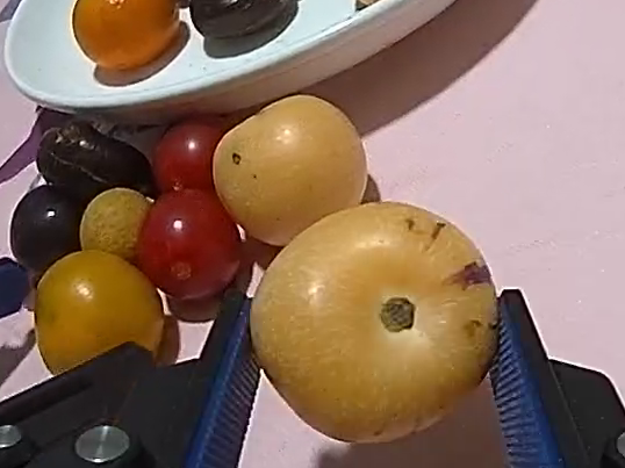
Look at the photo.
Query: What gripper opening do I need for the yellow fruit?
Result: 4.0 cm or so.
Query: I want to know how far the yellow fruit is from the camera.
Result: The depth is 10.7 cm.
